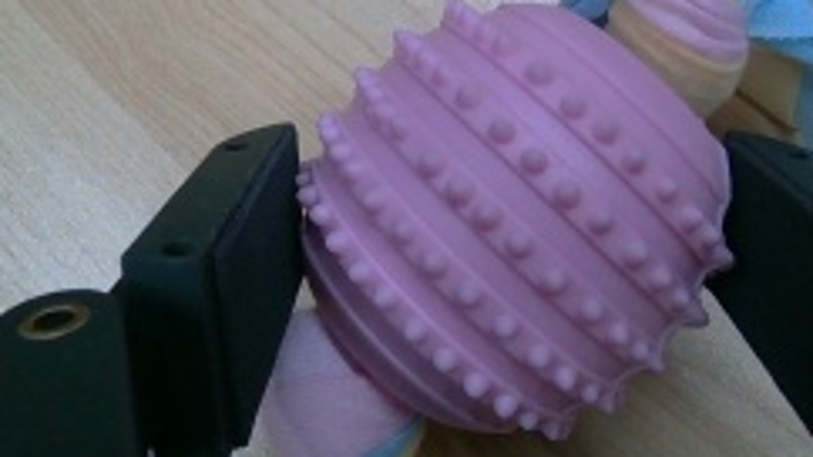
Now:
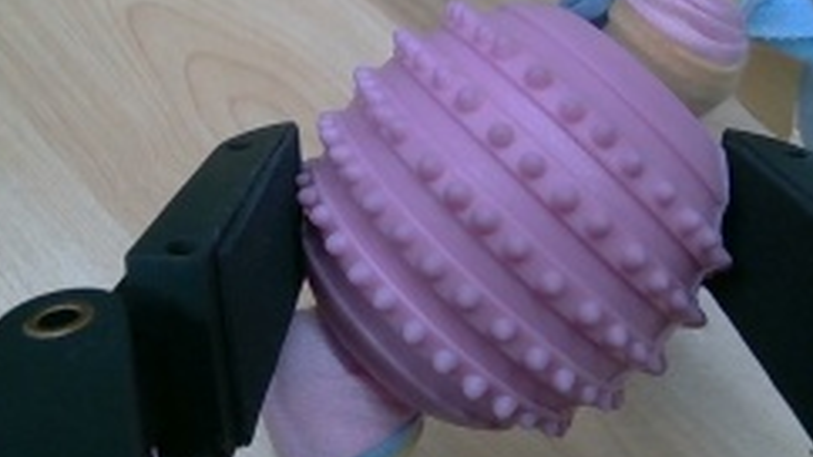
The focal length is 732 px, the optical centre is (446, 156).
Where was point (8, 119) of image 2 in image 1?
out of view
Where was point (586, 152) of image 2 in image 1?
moved
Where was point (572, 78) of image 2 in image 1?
moved
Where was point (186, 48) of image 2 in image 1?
out of view
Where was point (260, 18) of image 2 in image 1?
out of view
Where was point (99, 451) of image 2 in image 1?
on the gripper
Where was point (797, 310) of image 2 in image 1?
on the gripper
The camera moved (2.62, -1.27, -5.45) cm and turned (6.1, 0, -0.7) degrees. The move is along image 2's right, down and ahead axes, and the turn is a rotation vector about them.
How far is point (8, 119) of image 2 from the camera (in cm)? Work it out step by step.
Same point in image 1: out of view, so can't triangulate
Depth by eye ~ 21.5 cm
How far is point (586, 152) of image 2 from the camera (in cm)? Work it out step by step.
Same point in image 1: it moved, so can't triangulate
Depth by eye ~ 8.1 cm
